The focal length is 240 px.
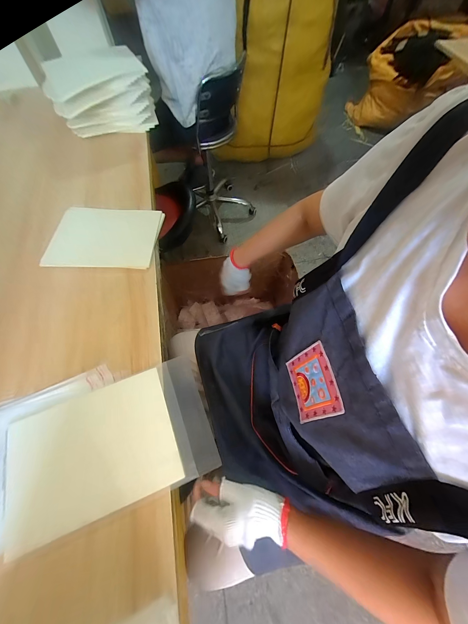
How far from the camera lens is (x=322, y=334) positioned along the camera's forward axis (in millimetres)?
277

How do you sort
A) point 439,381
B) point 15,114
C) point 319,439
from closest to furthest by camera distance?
point 439,381 → point 319,439 → point 15,114

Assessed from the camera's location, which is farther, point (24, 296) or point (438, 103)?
point (24, 296)

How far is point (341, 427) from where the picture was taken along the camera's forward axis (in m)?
0.24

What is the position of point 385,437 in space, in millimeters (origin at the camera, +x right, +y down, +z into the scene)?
(127, 105, 197)

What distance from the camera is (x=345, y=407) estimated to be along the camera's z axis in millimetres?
238

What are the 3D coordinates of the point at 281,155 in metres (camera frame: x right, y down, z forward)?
(0.394, -1.291, 1.941)

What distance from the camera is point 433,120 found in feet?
0.60

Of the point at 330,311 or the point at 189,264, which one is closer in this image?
the point at 330,311

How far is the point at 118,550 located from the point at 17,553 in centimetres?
14.0

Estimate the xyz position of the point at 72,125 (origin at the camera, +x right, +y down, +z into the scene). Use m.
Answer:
(-0.474, -0.548, 0.690)

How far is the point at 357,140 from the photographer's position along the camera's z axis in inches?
81.33

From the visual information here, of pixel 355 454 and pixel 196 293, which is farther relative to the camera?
pixel 196 293

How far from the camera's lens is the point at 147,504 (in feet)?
1.16

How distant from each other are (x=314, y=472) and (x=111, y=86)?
961 millimetres

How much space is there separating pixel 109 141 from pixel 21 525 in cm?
92.3

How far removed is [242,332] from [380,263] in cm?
37.3

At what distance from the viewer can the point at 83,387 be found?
0.42 m

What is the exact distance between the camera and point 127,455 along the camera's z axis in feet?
1.25

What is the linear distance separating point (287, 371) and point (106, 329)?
0.39 m

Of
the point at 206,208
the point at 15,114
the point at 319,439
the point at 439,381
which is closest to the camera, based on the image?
the point at 439,381

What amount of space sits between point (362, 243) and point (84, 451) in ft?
1.65

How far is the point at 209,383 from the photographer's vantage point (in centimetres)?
54.3
